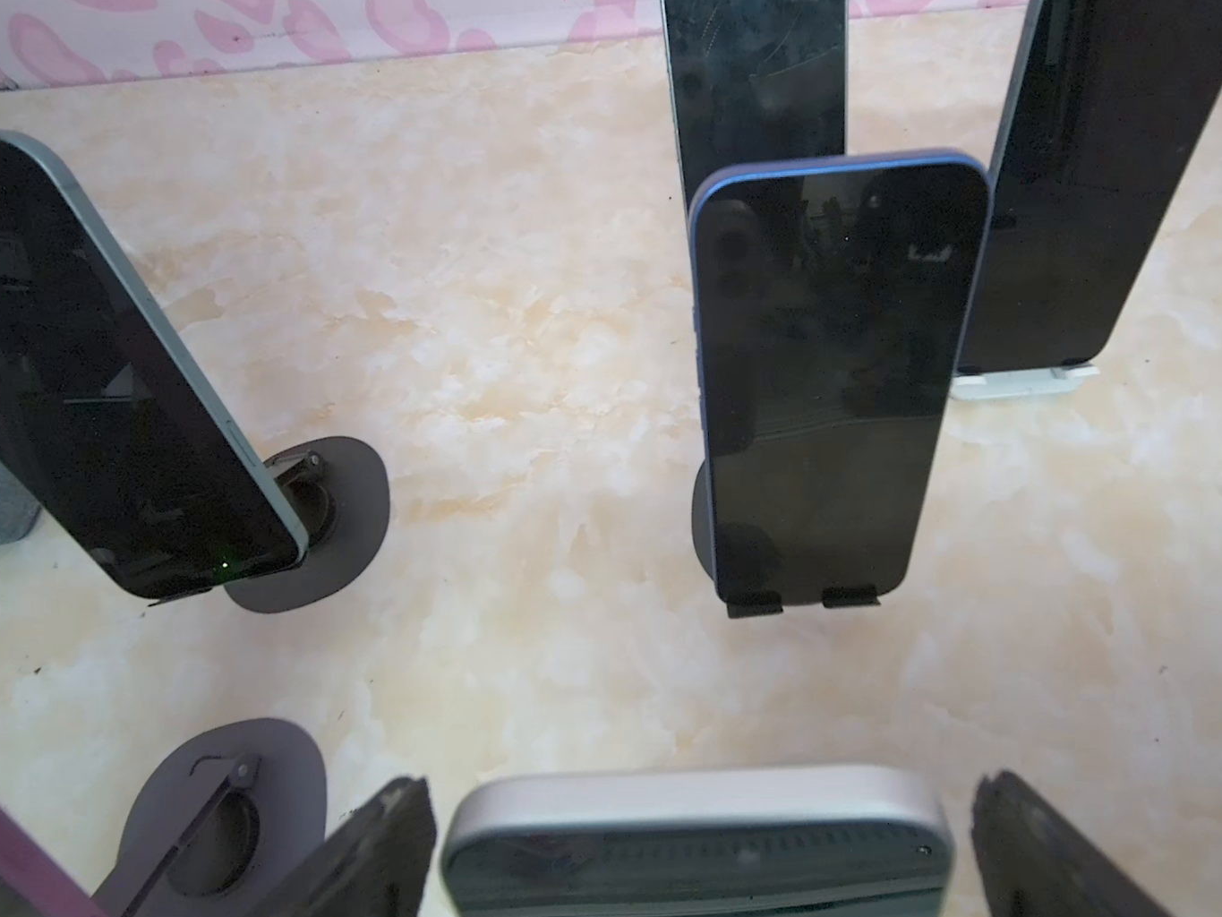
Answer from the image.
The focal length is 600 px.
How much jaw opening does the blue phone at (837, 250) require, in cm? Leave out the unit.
7.0
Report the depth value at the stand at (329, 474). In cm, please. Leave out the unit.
30.2
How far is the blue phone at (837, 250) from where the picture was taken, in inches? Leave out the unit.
5.7
